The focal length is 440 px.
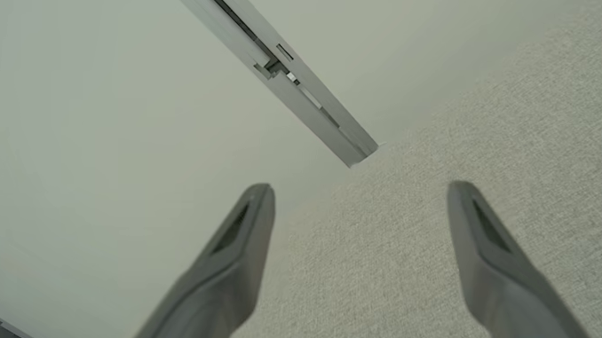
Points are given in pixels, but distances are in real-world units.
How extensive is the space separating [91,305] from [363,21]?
931 millimetres

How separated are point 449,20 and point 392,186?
0.417 m

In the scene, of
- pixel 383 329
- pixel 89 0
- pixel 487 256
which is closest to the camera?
pixel 487 256

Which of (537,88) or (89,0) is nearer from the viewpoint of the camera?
(537,88)

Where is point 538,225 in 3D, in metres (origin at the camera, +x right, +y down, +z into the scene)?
(0.142, 0.034, 0.248)

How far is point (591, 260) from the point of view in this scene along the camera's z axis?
0.211 metres

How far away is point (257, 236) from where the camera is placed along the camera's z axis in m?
0.096

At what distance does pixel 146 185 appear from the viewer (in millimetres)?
919

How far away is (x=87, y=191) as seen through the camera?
0.940 meters

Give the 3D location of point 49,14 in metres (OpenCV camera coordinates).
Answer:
(-0.419, -0.259, 0.762)

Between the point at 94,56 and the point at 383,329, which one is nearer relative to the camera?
the point at 383,329

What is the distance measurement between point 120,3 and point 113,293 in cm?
68.1

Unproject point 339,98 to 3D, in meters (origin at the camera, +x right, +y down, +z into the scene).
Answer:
(0.071, -0.127, 0.779)

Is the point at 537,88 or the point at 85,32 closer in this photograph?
the point at 537,88

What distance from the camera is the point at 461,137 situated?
0.377 metres

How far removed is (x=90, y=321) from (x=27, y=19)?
29.15 inches

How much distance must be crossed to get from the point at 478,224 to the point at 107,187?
942 mm

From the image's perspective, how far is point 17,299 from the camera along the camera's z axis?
1128mm

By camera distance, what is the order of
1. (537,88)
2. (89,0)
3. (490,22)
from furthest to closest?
(89,0) > (490,22) > (537,88)

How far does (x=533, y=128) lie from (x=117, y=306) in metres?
1.070

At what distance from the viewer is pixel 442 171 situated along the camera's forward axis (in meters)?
0.356

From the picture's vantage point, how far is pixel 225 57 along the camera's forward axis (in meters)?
0.767

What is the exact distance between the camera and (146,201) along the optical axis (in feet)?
3.086
